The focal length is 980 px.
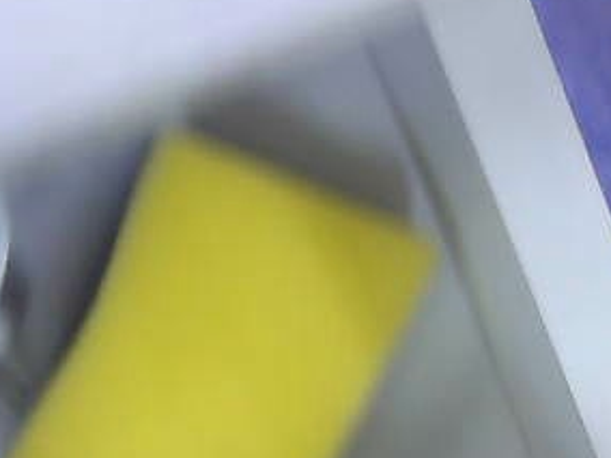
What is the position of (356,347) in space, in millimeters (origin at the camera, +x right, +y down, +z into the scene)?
(11, 26, 218)

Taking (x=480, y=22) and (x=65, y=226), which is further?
(x=65, y=226)

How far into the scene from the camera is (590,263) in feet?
0.614

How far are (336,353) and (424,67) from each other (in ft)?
0.216

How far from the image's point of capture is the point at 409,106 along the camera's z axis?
0.228 metres

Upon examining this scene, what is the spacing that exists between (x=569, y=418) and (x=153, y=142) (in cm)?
11.0

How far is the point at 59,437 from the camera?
0.688 feet

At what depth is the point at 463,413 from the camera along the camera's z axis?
0.253 metres

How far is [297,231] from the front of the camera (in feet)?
0.704

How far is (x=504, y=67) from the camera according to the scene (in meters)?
0.181

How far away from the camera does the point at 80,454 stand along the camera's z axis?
0.686 feet

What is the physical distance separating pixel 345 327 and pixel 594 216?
60mm

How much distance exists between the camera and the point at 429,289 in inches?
9.82

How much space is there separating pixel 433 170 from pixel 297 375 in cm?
5.8

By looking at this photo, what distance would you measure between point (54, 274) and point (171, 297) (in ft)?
0.116

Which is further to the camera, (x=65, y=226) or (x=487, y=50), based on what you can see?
(x=65, y=226)

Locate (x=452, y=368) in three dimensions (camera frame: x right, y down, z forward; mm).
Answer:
(37, 36, 252)

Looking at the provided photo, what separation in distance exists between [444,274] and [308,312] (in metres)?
0.048

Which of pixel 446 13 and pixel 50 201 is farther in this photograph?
pixel 50 201

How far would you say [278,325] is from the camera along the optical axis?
0.702 ft

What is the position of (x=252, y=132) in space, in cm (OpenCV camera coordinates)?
(-1.3, -2.4, 24.0)
